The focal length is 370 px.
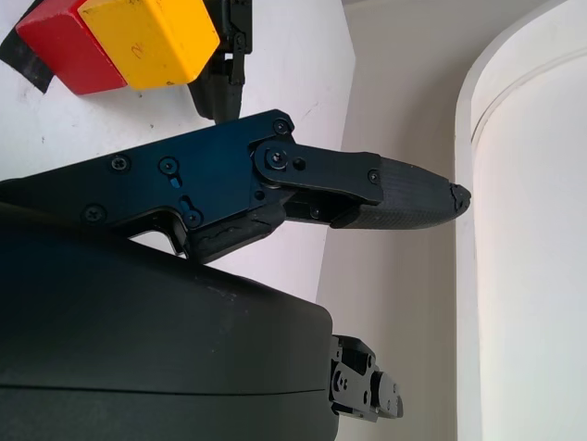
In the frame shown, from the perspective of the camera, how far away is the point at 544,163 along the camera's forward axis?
3.002ft

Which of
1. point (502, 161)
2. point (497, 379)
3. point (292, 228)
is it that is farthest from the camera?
point (502, 161)

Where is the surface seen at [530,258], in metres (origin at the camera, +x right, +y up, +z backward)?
(0.555, -0.088, -0.831)

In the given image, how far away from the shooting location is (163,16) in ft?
0.616

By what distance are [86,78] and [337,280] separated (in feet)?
2.686

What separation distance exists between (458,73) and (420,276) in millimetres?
644

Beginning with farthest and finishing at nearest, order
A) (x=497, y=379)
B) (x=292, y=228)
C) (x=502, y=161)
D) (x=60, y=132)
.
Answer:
(x=502, y=161) > (x=497, y=379) > (x=292, y=228) > (x=60, y=132)

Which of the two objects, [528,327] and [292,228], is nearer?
[292,228]

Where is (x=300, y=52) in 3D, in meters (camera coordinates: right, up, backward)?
(0.012, 0.289, -0.624)

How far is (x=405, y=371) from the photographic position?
817mm

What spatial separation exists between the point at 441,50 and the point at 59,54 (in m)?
1.197

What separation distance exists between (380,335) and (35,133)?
2.672ft

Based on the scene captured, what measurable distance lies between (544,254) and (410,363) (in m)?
0.400

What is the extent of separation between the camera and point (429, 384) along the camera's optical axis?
0.788m

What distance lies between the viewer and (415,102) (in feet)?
3.625

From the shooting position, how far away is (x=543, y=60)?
1010mm

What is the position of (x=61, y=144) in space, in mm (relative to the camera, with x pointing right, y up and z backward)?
(-153, 50, -240)

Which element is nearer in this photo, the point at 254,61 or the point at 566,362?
the point at 254,61

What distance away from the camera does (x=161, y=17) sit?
187 mm

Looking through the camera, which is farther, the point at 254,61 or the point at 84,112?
the point at 254,61

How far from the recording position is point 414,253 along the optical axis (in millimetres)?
925

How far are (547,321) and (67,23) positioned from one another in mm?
932

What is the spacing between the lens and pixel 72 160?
248mm
